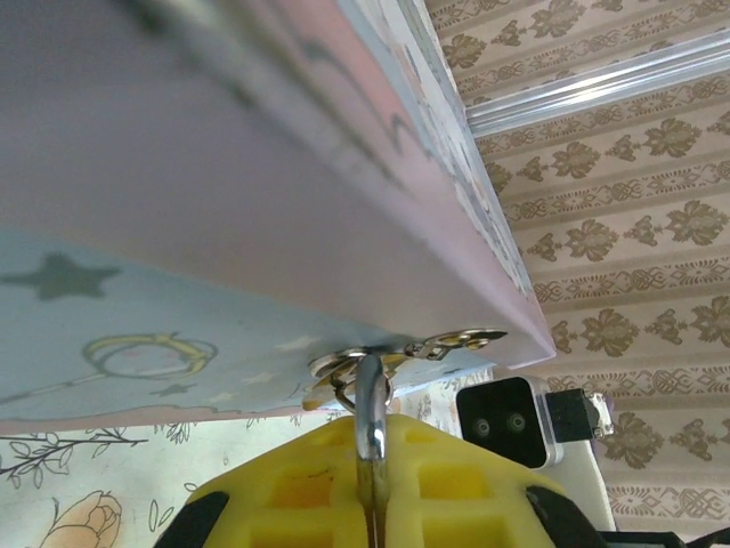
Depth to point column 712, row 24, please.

approximately 61.9 centimeters

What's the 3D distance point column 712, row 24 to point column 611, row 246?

approximately 33.4 centimeters

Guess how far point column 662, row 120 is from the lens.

approximately 67.2 centimeters

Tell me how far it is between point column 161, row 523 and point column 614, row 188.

approximately 72.8 centimeters

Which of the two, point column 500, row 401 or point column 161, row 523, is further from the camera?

point column 500, row 401

